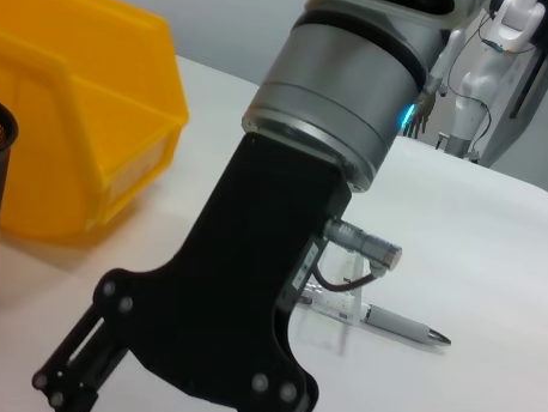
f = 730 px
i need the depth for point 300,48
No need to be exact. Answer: 246 mm
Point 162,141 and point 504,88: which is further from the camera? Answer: point 504,88
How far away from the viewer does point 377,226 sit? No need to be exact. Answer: 601 mm
